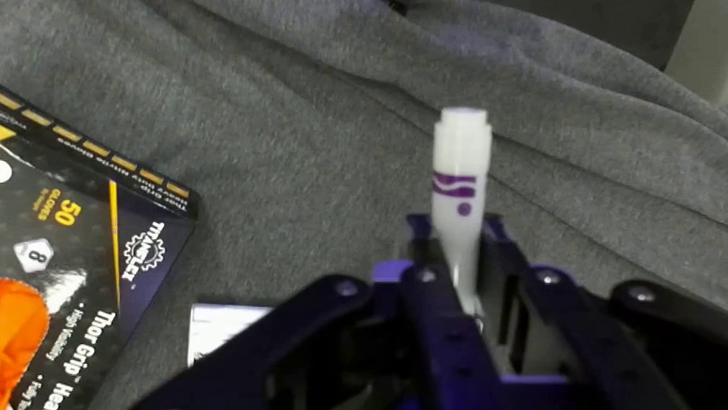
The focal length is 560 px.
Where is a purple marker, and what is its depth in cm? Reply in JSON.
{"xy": [461, 135], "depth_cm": 15.0}
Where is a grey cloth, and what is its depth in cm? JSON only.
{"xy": [218, 49], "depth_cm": 34.5}
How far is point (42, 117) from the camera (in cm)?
32.2
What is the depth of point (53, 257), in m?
0.294
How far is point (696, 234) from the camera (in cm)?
40.5
